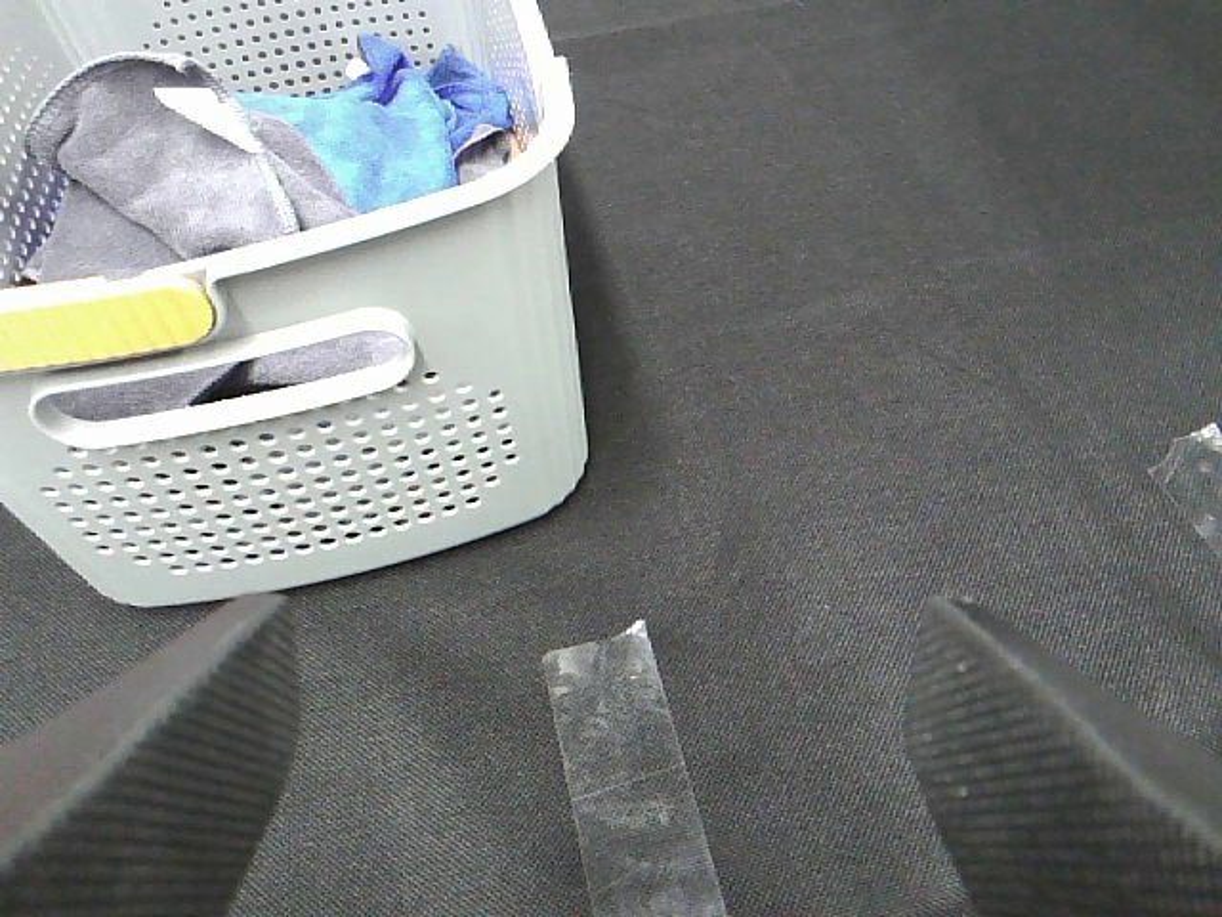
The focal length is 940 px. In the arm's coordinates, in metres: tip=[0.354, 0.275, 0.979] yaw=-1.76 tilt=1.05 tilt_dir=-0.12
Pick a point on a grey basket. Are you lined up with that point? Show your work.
Grey basket: pixel (384, 440)
Where the gripper would land if lowered vertically: below the image
Offset right in the image ≈ -0.095 m
Offset up in the image ≈ 0.158 m
Image right, in the arm's axes = (cos(yaw), sin(yaw)) = (cos(-1.76), sin(-1.76)) = (-0.188, -0.982)
Image up, in the arm's axes = (-sin(yaw), cos(yaw)) = (0.982, -0.188)
Move = offset right * image right + offset up * image up = -0.095 * (-0.188, -0.982) + 0.158 * (0.982, -0.188) = (0.173, 0.064) m
Goal = tip + move = (0.354, 0.275) + (0.173, 0.064) = (0.527, 0.339) m
Length of the move = sqrt(0.173^2 + 0.064^2) = 0.184 m
Lined up (within 0.02 m)? 0.184 >= 0.02, so no
